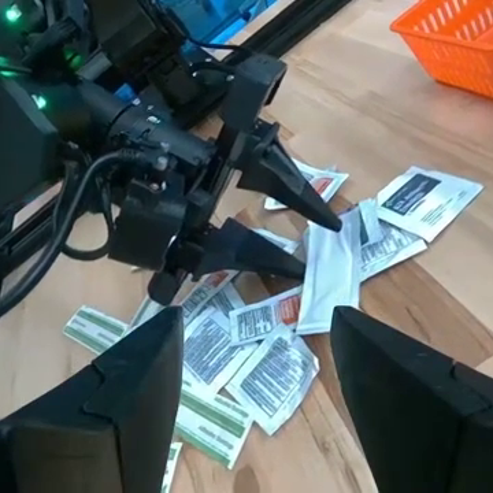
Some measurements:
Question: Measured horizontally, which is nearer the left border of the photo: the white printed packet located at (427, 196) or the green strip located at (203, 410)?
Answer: the green strip

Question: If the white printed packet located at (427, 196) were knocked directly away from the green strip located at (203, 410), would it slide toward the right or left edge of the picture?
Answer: right

